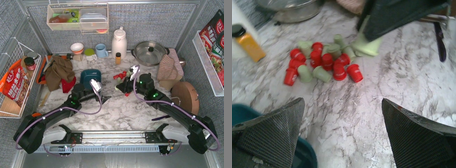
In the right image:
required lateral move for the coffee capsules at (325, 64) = left
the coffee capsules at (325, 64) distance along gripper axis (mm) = 199
